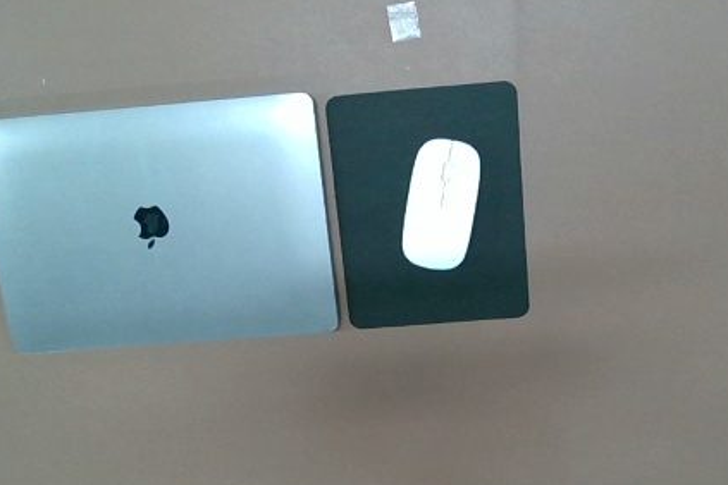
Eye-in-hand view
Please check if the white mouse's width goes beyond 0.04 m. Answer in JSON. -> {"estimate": true}
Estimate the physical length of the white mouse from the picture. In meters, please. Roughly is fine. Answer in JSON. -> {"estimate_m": 0.11}
